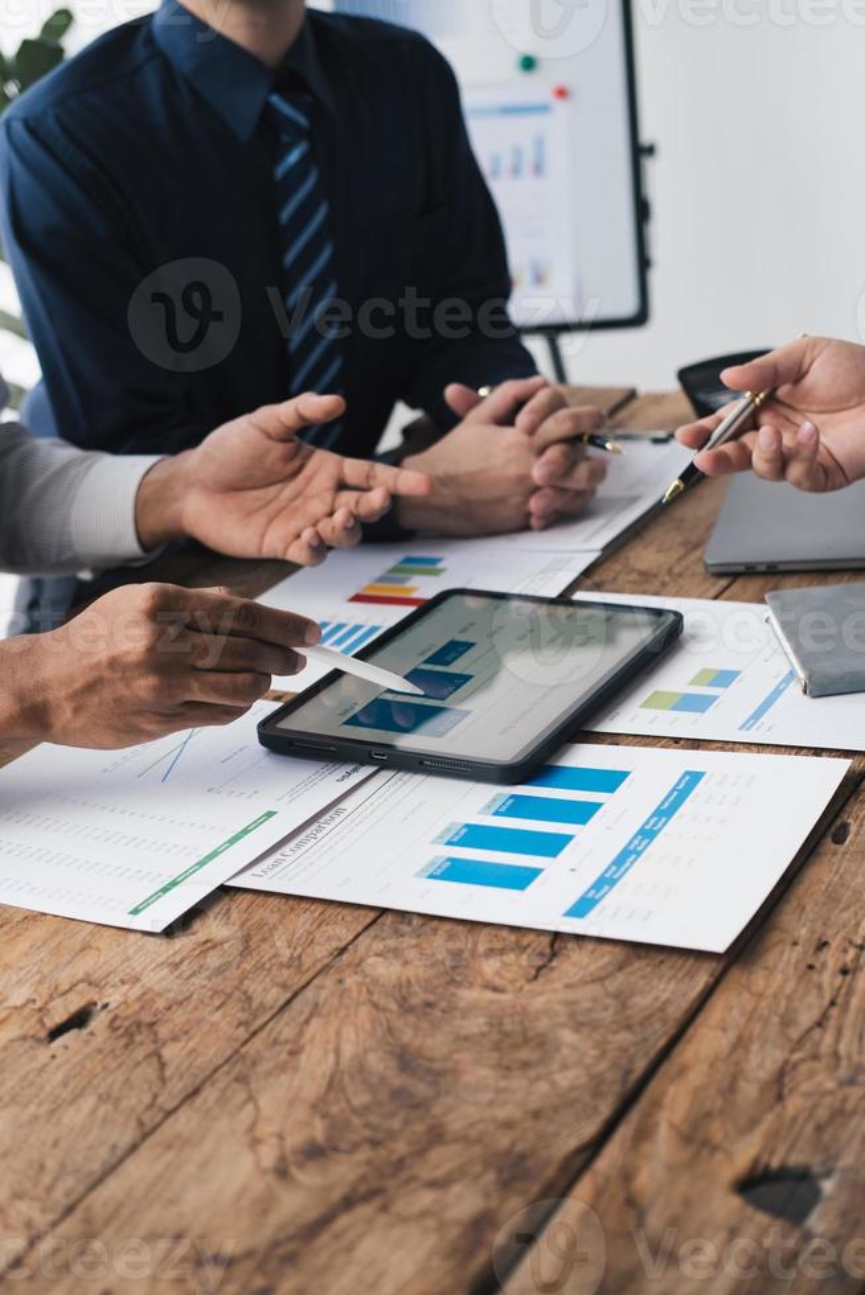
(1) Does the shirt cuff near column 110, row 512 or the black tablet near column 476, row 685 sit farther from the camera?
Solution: The shirt cuff, by depth.
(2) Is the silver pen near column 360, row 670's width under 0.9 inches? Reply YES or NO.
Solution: YES.
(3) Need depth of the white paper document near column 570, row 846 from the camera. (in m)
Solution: Somewhere near 1.024 metres.
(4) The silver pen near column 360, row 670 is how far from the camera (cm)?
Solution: Looks like 113.6 centimetres.
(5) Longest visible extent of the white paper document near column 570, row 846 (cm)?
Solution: About 27.6 centimetres, I think.
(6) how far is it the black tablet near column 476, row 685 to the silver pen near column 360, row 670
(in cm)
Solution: Close to 6.2 centimetres.
